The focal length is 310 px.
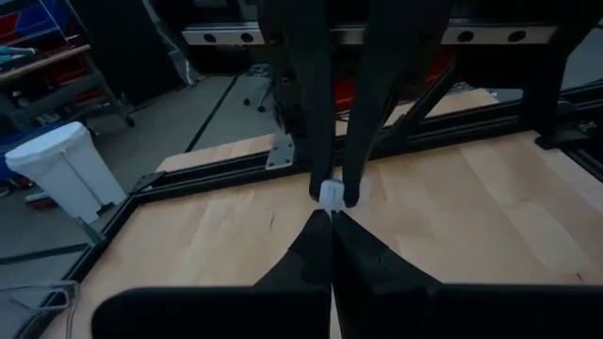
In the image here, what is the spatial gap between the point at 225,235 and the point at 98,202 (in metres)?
2.223

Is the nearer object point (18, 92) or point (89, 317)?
point (89, 317)

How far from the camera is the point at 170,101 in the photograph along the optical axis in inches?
172.17

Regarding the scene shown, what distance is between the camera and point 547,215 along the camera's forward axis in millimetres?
342

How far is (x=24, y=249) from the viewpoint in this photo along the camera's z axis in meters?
2.132

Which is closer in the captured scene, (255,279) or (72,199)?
(255,279)

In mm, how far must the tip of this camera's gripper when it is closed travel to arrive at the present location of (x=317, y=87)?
53

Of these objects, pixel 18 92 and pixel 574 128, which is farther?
pixel 18 92

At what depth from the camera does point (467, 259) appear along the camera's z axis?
32.4 centimetres

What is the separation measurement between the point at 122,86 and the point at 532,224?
16.270 ft

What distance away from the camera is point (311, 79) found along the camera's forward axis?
119 mm

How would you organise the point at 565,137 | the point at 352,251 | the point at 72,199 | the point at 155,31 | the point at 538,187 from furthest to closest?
the point at 155,31
the point at 72,199
the point at 565,137
the point at 538,187
the point at 352,251

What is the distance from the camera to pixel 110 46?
404.6 centimetres

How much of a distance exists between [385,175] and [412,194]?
2.36 inches

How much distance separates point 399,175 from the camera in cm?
46.7

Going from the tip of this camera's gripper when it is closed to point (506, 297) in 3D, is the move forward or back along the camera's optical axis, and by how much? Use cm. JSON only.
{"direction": "back", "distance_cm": 7.5}

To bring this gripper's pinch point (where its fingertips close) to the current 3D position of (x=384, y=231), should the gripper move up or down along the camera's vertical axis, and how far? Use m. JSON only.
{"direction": "down", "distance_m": 0.056}

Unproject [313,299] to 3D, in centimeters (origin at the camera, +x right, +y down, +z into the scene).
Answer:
(0.1, 1.4, 3.4)

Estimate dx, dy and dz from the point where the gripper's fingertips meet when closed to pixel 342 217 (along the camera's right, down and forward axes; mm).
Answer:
(2, -5, -13)

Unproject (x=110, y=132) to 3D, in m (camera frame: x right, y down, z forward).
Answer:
(-2.463, -0.510, 3.867)

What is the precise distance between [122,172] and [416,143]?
9.575 feet

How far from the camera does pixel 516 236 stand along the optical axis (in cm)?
33.1

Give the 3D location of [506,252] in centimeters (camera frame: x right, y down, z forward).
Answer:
(21.4, 8.5, 31.8)

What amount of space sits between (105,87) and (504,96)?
165.81 inches

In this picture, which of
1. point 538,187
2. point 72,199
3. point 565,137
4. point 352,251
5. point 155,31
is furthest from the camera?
point 155,31

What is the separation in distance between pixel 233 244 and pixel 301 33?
0.377 m

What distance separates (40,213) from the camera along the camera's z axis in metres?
2.524
